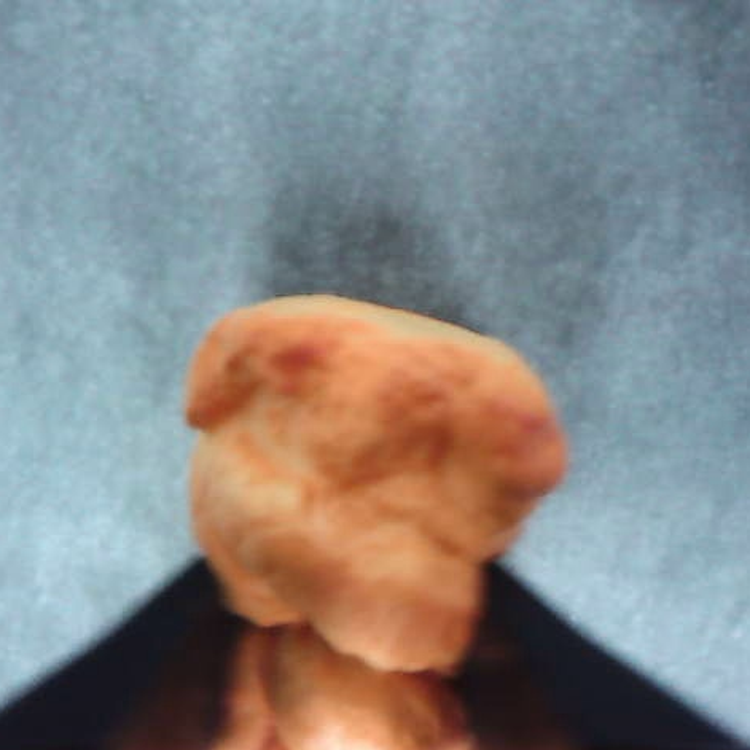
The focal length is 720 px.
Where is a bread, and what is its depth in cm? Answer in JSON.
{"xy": [381, 445], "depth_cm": 8.7}
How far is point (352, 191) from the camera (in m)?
0.124
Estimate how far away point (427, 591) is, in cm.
8.4
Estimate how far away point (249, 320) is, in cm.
9.6
